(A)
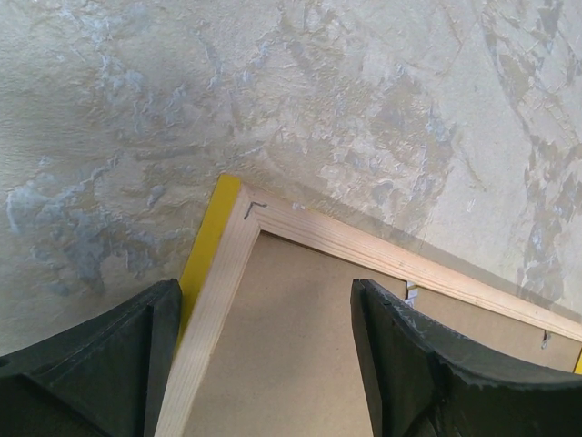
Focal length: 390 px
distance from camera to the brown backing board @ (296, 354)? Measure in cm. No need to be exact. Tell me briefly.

Looks like 19 centimetres.

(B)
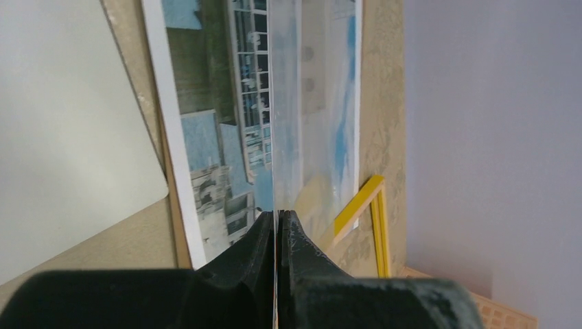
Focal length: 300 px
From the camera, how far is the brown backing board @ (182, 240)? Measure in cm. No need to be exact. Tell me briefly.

Looks like 26 centimetres.

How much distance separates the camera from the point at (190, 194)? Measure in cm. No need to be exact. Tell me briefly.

26 centimetres, roughly.

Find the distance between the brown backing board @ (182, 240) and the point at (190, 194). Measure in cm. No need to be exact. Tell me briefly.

~4 centimetres

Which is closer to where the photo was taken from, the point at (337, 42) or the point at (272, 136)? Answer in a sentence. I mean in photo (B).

That would be the point at (272, 136).

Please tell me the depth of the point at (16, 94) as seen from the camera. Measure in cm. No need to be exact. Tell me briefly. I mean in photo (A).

12 centimetres or so.

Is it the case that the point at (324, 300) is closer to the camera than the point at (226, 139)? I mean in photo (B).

yes

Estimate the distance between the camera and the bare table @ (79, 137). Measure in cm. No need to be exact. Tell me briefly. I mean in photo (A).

Depth: 13 centimetres.

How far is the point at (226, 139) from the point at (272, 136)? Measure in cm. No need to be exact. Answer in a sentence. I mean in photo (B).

They're about 6 centimetres apart.

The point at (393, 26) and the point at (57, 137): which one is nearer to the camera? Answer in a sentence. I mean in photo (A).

The point at (57, 137) is closer to the camera.

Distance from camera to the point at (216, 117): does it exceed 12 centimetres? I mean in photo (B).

yes

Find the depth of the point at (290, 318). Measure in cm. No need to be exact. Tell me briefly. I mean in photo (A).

19 centimetres.

